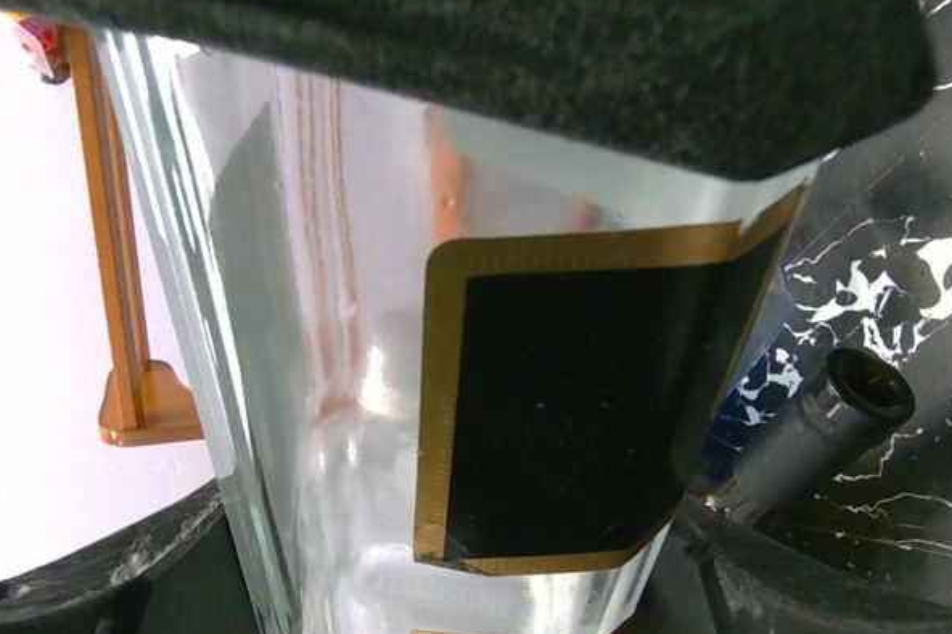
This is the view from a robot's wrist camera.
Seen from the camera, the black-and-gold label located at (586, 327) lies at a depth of 66 mm.
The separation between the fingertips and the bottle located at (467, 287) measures 89 mm.
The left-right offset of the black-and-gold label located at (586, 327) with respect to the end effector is 15 mm to the right.
